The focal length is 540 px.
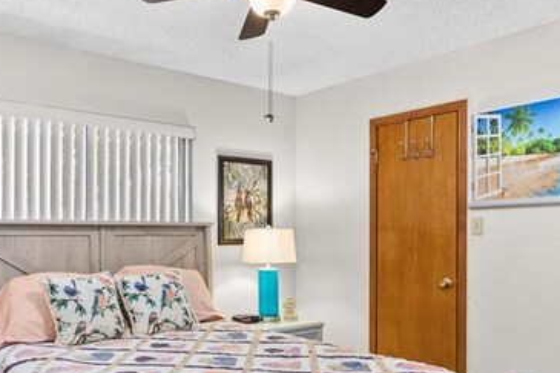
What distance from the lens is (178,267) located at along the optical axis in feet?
12.7

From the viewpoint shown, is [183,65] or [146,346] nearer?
[146,346]

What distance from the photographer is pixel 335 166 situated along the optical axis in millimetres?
4640

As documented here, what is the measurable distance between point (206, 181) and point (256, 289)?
41.0 inches

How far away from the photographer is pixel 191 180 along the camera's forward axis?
416cm

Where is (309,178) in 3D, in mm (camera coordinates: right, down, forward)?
(247, -60, 4850)

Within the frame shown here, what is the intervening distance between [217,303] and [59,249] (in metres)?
1.45

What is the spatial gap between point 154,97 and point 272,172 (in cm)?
129

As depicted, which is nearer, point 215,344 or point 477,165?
point 215,344

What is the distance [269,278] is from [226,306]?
0.48 m

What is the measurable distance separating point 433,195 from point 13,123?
2.88 meters

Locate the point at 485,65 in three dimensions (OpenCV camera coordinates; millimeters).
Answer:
(1319, -775, 3739)

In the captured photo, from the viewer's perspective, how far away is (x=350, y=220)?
4478 mm

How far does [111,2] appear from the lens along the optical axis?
2.90m

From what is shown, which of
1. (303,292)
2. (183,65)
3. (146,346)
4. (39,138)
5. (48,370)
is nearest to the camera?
(48,370)

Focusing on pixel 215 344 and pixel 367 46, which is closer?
pixel 215 344

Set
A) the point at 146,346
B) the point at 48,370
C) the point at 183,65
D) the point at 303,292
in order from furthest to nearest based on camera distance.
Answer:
the point at 303,292 → the point at 183,65 → the point at 146,346 → the point at 48,370

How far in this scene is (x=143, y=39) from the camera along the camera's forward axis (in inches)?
136

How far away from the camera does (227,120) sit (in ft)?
14.7

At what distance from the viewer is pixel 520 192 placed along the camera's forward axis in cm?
349

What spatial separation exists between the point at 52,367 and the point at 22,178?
1524 mm

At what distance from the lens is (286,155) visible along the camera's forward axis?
4924mm

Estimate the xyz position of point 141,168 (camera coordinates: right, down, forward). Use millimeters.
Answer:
(-1016, -134, 3884)
